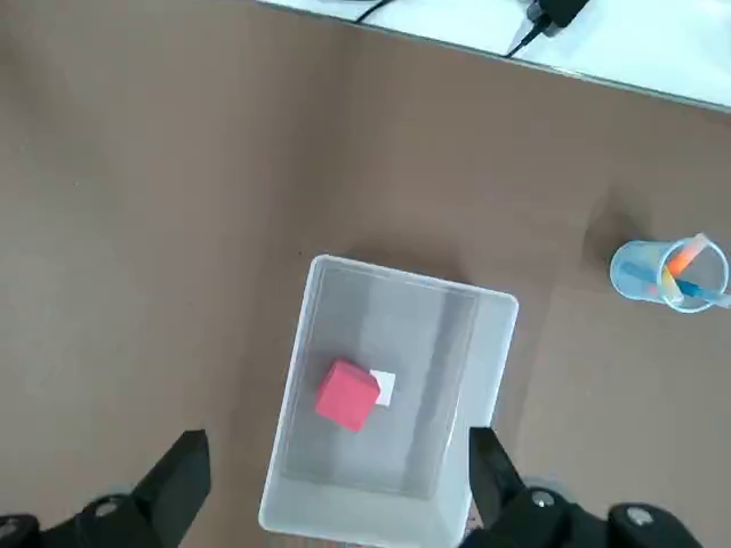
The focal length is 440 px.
Between the point at (x=297, y=18) and the point at (x=486, y=475), the one more in the foreground is the point at (x=486, y=475).
Looking through the camera, the point at (x=479, y=290) is about 0.51 m away.
From where the picture was taken, the point at (x=450, y=481) is about 0.58 m away.
The point at (x=53, y=328) appears at a camera distance of 0.56 m.
Seen from the camera, the point at (x=201, y=297) lies at a depth of 0.57 m.
